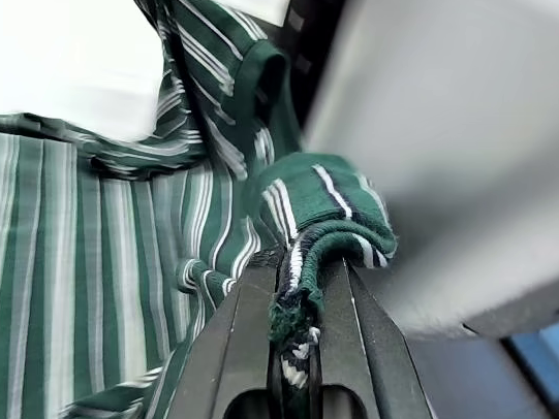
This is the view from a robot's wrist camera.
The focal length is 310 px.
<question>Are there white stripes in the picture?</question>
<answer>Yes, there are white stripes.</answer>
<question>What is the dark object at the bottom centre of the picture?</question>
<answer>It is the gripper, with its jaws reaching up into the view.</answer>
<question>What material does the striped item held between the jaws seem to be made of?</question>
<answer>Fabric</answer>
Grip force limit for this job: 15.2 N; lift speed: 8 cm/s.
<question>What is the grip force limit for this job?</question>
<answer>15.2 N</answer>
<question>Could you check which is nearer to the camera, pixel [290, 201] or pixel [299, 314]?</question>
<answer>pixel [299, 314]</answer>
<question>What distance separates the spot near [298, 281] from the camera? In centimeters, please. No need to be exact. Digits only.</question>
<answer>7</answer>
